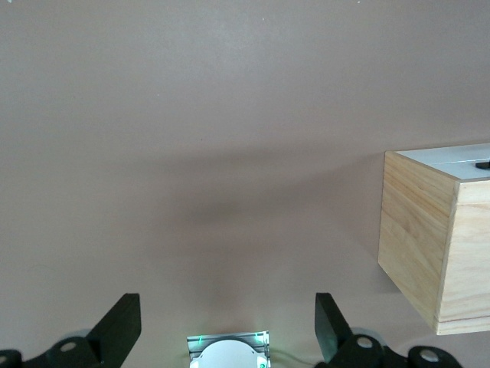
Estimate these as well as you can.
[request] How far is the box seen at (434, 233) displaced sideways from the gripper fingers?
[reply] Estimate: 29.8 centimetres right.
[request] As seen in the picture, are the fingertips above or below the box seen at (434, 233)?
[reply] The fingertips appear below the box seen at (434, 233) in the picture.
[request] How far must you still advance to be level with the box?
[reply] 28.8 centimetres more.
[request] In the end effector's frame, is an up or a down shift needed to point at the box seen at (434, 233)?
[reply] Shift down.
